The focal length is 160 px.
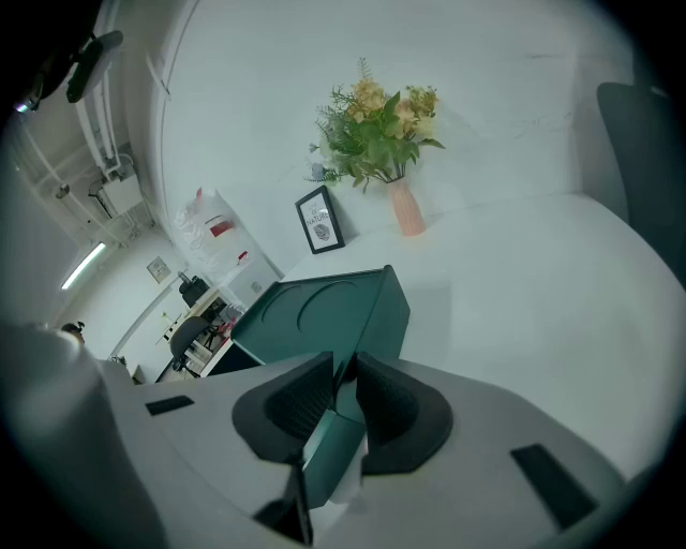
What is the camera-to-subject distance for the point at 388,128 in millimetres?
193

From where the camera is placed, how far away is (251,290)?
0.85 metres

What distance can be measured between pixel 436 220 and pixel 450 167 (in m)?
0.13

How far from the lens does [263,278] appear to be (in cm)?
91.6

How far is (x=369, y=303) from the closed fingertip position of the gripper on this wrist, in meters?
0.06

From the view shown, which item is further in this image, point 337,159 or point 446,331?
point 337,159

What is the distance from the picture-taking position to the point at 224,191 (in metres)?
0.71

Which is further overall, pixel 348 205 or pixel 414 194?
pixel 348 205

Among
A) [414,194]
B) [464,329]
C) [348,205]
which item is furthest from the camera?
[348,205]

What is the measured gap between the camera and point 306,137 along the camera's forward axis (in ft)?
1.26

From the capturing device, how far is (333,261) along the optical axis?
469mm

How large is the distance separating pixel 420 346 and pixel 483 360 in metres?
0.07

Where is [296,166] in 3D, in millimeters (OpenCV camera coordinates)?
(-155, -346, 465)

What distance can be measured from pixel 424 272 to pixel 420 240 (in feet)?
0.36

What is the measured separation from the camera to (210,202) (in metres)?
0.73

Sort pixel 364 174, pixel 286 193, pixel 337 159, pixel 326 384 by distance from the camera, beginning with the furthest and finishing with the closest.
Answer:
pixel 286 193, pixel 364 174, pixel 337 159, pixel 326 384

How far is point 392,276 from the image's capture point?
165mm

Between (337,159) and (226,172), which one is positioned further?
(226,172)

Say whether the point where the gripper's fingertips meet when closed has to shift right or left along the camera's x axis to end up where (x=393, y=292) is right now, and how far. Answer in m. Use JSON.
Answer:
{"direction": "right", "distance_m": 0.059}

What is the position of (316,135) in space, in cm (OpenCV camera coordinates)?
(-7.5, -38.1, 37.0)

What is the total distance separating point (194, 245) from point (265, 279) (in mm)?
455

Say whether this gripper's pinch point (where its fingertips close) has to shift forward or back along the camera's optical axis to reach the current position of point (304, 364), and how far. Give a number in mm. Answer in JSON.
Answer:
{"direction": "back", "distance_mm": 22}

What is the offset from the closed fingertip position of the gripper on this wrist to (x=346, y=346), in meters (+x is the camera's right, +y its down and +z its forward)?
(0.010, 0.011, 0.026)

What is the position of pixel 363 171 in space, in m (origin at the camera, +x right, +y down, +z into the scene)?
(0.041, -0.208, 0.300)

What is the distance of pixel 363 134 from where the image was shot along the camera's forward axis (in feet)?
0.65

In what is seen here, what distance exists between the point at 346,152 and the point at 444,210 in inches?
11.12

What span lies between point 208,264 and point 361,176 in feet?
3.13
